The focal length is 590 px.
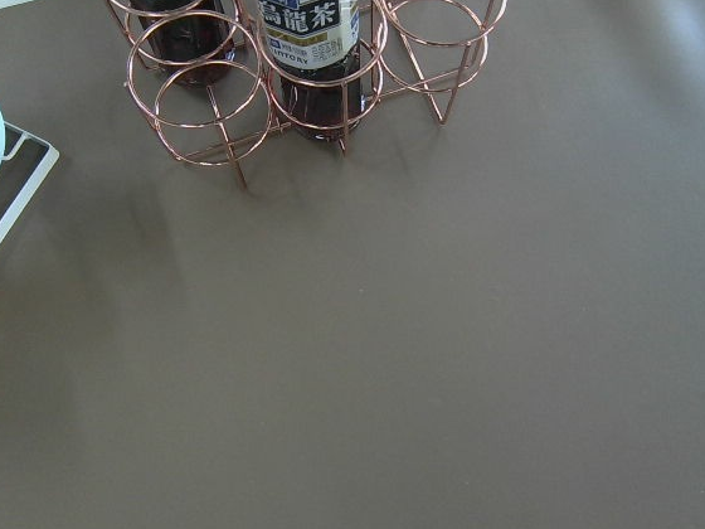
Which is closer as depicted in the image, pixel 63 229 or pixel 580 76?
pixel 63 229

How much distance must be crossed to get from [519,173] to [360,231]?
0.143 metres

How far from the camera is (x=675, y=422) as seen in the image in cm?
43.7

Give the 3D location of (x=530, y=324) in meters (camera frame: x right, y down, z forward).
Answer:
(0.139, 0.047, 0.454)

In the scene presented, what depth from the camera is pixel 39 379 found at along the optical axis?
440mm

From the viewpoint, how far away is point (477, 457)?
1.410ft

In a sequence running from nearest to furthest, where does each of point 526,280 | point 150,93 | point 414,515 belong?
point 414,515 → point 526,280 → point 150,93

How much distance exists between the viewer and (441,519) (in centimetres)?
41.9

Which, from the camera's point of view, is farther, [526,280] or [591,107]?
[591,107]

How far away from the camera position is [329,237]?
0.470 meters

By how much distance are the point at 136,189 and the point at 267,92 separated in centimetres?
13.2

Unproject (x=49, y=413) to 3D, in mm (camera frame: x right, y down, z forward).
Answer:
(-221, 109, 435)

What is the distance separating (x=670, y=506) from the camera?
16.61 inches

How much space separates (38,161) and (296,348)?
259 millimetres

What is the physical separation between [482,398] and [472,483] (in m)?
0.060

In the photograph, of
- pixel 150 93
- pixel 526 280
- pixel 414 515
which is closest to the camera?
pixel 414 515

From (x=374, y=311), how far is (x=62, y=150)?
11.36 inches

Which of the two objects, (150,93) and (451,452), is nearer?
(451,452)

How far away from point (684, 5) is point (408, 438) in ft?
1.520

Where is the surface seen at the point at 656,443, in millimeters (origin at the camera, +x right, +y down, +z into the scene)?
(227, 134, 433)

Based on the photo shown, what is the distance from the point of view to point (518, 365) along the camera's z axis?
446 mm

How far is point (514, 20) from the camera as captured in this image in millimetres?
522

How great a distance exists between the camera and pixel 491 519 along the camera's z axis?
41.9 cm
